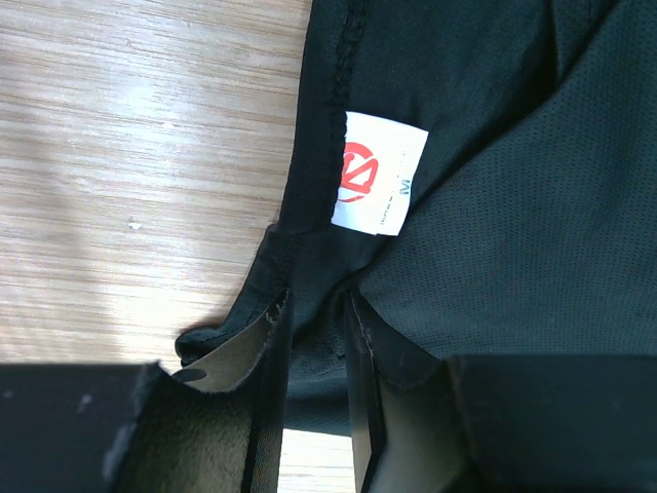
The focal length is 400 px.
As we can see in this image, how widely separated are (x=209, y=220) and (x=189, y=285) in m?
0.03

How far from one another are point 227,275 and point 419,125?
3.22 inches

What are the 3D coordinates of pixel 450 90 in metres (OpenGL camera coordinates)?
(0.032, 0.042, -0.105)

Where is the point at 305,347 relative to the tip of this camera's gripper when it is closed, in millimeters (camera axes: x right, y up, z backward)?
(-6, -21, -10)

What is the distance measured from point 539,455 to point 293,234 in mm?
107

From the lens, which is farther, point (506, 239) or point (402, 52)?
point (506, 239)

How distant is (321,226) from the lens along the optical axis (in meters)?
0.12

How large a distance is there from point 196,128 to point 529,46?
0.09 metres

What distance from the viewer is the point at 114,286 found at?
14.4 centimetres

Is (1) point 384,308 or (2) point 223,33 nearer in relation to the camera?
(2) point 223,33

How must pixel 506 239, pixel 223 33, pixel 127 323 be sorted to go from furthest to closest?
pixel 127 323 → pixel 506 239 → pixel 223 33

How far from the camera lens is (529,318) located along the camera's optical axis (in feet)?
0.53

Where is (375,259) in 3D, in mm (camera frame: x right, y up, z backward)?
(16, -4, -141)

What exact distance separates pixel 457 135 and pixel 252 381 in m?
0.09

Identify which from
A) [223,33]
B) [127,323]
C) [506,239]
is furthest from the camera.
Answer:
[127,323]

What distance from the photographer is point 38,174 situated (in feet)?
0.38

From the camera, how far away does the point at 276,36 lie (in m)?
0.10

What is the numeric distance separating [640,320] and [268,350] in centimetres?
15.8

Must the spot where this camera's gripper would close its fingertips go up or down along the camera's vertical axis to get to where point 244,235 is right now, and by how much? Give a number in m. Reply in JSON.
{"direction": "up", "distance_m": 0.023}

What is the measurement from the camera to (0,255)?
13.4cm

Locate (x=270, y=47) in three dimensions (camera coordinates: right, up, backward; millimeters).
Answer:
(-14, 49, -97)

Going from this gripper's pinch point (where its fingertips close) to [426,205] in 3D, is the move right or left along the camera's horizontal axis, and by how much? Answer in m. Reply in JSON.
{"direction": "right", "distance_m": 0.034}

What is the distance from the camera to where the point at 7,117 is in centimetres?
10.5

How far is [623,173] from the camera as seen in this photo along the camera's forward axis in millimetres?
121

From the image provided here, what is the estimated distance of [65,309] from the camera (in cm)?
15.1

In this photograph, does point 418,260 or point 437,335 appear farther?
point 437,335

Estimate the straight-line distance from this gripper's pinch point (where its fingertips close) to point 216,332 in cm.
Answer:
4.5
